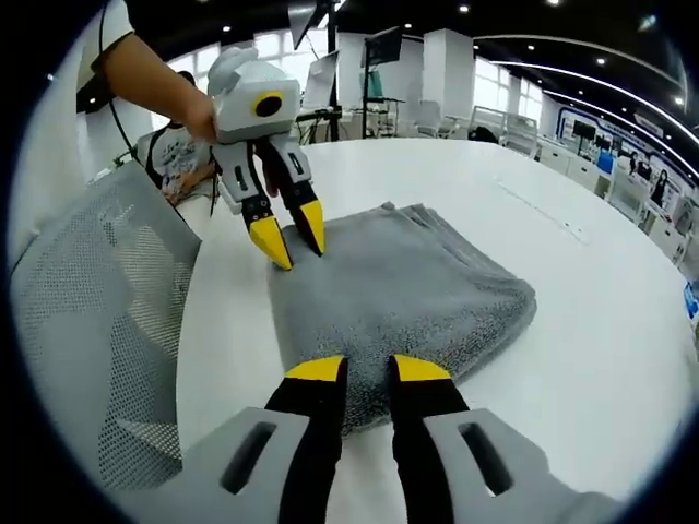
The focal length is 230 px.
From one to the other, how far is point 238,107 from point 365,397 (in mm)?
224

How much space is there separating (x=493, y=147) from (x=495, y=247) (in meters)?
0.906

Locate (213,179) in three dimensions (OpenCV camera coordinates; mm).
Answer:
(-652, -345, 831)

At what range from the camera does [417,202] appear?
35.4 centimetres

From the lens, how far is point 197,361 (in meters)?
0.143

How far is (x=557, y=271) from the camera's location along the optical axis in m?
0.220

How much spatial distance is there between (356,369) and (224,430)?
8.4 cm

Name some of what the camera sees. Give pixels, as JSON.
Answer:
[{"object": "table", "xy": [590, 328]}, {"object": "mesh chair", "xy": [98, 317]}]

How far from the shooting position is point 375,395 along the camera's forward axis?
0.107 meters

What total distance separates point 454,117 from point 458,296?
405.2 cm

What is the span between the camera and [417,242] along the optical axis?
212 millimetres

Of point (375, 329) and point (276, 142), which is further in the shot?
point (276, 142)

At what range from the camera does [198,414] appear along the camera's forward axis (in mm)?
108

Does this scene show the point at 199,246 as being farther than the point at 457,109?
No

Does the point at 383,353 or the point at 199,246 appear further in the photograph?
the point at 199,246

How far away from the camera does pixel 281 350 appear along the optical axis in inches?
6.28

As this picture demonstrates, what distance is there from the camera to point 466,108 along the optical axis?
11.852ft

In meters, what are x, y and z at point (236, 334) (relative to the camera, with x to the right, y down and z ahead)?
(-0.106, 0.065, 0.169)
